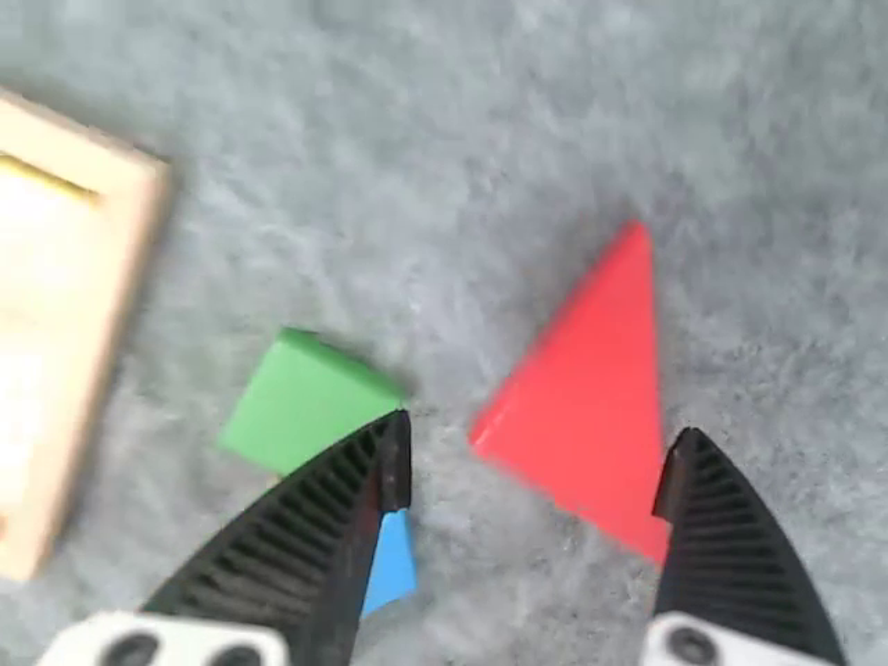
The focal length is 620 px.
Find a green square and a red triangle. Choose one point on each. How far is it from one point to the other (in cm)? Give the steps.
Green square: pixel (310, 396), depth ≈ 15.4 cm
Red triangle: pixel (572, 423), depth ≈ 15.7 cm
Difference across the image ≈ 6.5 cm
Depth difference = 15.7 - 15.4 = 0.3 cm
Straight-line distance = √(difference across the image² + depth difference²) = √(6.5² + 0.3²) = 6.5 cm
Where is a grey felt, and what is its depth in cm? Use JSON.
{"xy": [405, 172], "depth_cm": 14.1}
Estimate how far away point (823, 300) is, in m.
0.153
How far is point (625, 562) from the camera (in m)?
0.182
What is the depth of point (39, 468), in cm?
15.6
